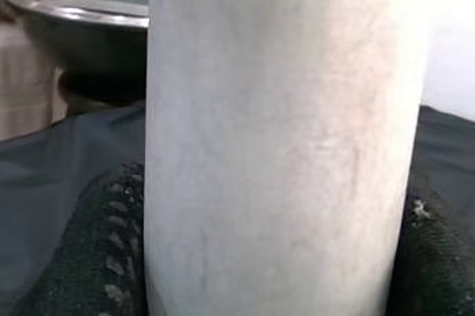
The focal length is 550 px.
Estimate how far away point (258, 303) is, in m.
0.062
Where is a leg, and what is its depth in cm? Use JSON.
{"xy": [274, 138], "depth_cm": 5.7}
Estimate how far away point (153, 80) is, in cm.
6.5
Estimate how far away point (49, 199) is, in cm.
39.3
